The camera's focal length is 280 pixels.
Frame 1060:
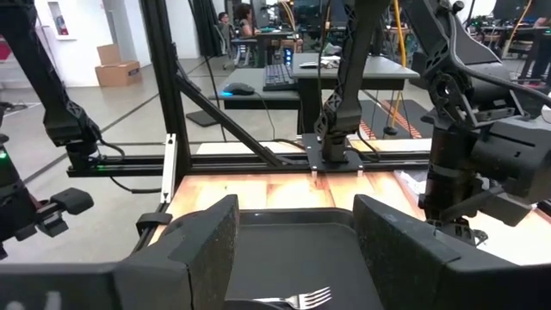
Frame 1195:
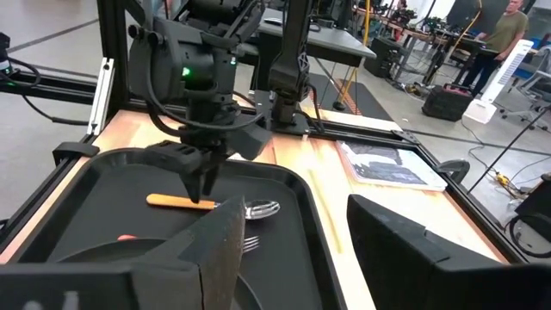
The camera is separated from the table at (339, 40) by 1101 mm.
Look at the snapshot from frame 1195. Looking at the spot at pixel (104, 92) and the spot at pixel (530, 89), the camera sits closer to the spot at pixel (104, 92).
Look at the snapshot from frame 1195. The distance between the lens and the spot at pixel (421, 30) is 4356 mm.
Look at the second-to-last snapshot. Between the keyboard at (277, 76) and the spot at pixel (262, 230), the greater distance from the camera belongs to the keyboard at (277, 76).
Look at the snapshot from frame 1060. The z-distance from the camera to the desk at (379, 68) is 1101 mm.
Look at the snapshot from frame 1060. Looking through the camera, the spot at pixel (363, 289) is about 385 mm away.
